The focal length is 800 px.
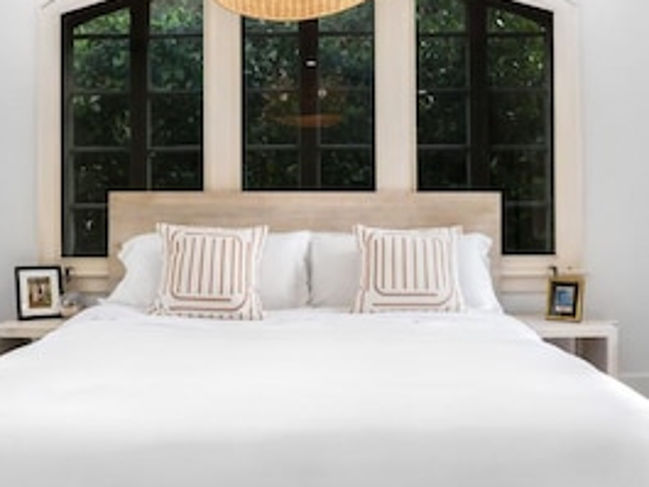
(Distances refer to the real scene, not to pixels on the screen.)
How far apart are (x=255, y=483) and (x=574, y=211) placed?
2.88 m

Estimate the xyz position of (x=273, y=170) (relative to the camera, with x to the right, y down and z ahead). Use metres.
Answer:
(-0.26, -0.38, 4.07)

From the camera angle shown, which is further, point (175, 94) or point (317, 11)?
point (175, 94)

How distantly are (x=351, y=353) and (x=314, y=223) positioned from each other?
1.65m

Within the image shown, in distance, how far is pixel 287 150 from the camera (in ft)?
13.4

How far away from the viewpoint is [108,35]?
4.08 m

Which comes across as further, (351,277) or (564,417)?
(351,277)

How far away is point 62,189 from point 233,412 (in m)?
2.60

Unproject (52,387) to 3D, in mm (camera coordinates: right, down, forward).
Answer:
(-675, 357, 1986)

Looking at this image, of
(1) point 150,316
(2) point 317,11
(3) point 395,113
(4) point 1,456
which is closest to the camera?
(4) point 1,456

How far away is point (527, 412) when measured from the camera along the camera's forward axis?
1.80m

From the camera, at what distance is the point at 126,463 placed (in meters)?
1.65

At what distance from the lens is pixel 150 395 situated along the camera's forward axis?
1921 millimetres

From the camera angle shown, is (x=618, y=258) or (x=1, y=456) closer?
(x=1, y=456)

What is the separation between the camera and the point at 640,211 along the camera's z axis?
162 inches

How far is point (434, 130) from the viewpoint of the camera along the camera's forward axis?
4.10m

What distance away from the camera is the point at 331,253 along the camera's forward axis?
359 centimetres

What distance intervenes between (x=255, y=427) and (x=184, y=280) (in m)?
1.64

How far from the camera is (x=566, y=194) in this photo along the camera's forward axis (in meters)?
4.08

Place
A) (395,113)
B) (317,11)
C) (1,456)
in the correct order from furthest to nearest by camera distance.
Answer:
(395,113) > (317,11) > (1,456)

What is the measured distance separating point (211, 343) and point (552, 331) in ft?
5.64

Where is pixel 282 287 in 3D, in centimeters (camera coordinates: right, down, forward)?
(-18, 19, 350)

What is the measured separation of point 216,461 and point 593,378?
1090 mm
